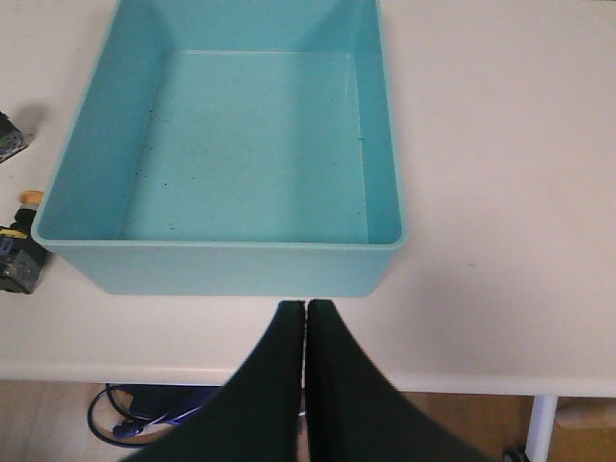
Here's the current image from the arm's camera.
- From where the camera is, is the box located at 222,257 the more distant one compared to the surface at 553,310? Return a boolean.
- False
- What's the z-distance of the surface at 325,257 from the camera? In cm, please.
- 30.9 centimetres
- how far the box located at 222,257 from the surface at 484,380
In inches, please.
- 8.5 inches
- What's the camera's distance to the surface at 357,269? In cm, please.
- 32.5 centimetres
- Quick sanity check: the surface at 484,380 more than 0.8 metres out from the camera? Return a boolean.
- False
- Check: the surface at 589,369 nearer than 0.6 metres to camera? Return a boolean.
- True
